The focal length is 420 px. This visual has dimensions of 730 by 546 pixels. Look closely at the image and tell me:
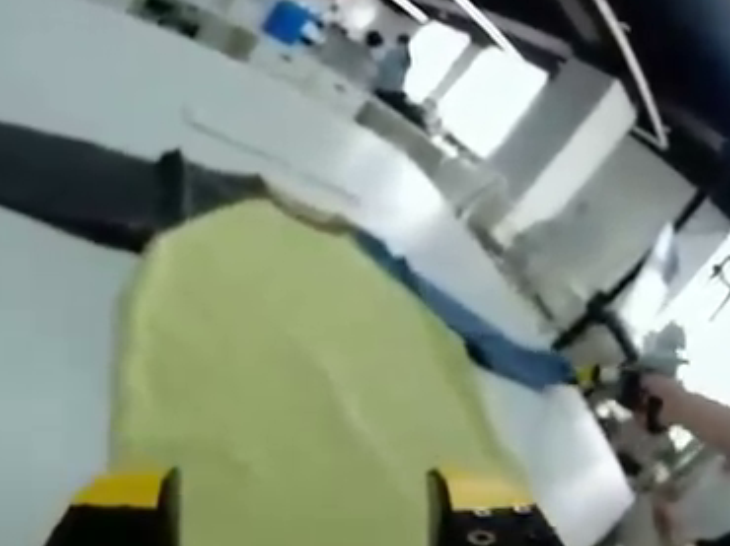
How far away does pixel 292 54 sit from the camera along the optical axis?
2.154m

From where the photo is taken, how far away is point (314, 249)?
41.2 cm

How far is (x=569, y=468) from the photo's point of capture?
0.452 metres

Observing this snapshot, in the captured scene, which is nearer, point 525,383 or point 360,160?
point 525,383

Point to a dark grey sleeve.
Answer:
(8, 172)

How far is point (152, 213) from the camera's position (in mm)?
291

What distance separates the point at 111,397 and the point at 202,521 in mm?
76

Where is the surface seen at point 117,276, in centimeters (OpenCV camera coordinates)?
(-15.3, 0.1, 22.9)

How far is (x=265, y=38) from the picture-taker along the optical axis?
203.7 centimetres

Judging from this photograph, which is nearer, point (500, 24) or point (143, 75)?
point (143, 75)

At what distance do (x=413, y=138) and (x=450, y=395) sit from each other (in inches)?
104.96

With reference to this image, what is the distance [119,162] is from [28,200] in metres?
0.111

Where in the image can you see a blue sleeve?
[462,322]

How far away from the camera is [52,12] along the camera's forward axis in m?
0.503

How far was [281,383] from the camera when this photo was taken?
0.846 feet

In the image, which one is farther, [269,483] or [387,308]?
[387,308]

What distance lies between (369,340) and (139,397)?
0.215 m

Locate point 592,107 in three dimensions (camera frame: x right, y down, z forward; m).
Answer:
(2.419, -1.710, 3.651)

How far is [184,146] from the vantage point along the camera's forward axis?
413 millimetres
